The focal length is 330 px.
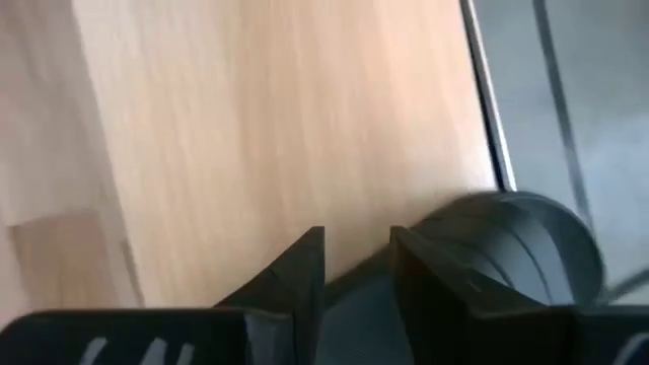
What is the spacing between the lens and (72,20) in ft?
0.562

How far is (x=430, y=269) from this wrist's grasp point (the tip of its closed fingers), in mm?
37

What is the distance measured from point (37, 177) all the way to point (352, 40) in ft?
0.582

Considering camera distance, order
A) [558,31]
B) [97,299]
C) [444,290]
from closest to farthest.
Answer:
[444,290] < [97,299] < [558,31]

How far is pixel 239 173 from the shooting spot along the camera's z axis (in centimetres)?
19.5

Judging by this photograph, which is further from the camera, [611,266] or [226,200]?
[611,266]

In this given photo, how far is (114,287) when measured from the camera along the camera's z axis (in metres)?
0.176

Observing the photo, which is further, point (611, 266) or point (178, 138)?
point (611, 266)

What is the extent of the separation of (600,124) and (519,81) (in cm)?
57.9

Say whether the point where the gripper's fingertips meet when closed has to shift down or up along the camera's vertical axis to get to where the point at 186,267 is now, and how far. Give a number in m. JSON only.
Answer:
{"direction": "down", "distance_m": 0.029}

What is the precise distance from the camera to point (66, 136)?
6.68 inches

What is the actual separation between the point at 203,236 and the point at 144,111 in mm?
78

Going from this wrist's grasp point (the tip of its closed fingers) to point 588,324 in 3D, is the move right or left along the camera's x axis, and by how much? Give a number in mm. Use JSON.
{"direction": "right", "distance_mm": 18}

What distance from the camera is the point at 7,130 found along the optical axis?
162 mm

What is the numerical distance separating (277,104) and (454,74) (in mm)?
109

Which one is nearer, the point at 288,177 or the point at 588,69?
the point at 288,177

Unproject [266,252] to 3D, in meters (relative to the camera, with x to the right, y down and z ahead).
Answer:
(-0.040, 0.043, 0.202)

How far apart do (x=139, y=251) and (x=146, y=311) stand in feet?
0.554

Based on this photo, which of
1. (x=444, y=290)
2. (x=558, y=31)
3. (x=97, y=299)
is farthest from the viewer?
(x=558, y=31)

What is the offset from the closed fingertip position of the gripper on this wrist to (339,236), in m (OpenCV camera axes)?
(-0.006, 0.010, 0.066)

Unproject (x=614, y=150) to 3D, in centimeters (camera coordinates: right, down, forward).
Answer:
(150.7, -17.6, 173.4)

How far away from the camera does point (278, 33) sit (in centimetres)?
17.4

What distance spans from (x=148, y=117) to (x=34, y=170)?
0.060 m

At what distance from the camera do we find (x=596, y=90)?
1701mm

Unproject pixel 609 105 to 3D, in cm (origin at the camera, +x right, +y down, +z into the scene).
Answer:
(148.1, -41.3, 172.9)

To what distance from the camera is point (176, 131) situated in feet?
0.613

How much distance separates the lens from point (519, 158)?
152.8 centimetres
